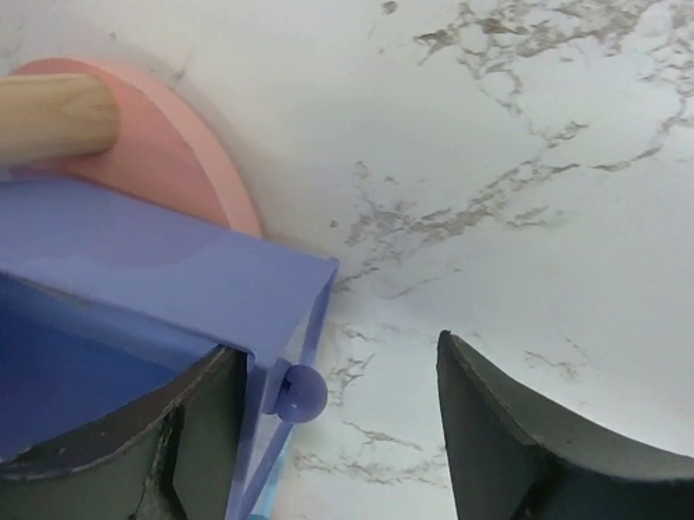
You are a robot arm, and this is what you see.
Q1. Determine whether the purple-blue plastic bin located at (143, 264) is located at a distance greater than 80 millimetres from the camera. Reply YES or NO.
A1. YES

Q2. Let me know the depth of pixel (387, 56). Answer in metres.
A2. 0.186 metres

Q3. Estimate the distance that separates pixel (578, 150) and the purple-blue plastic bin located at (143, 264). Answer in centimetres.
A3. 13.6 centimetres

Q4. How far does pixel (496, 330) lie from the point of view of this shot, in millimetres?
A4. 198 millimetres

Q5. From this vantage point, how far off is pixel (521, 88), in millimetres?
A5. 169 millimetres

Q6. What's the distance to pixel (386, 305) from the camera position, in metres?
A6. 0.217 metres

